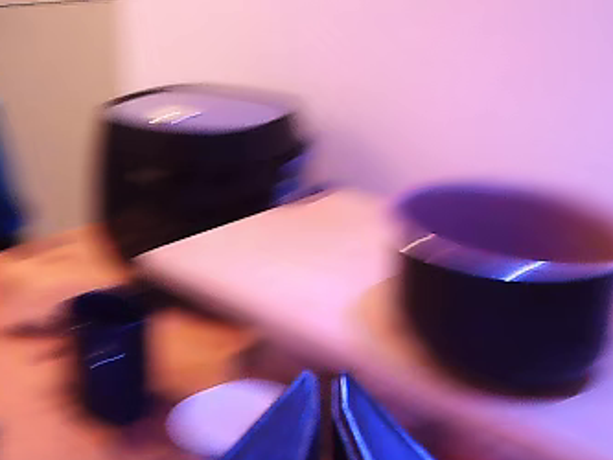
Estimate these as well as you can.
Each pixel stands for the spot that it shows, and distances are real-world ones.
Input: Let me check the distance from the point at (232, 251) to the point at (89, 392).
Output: 174 mm
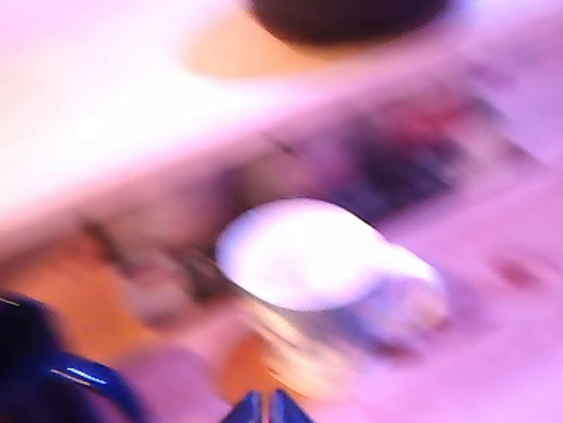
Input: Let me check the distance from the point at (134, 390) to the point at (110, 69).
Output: 225 mm
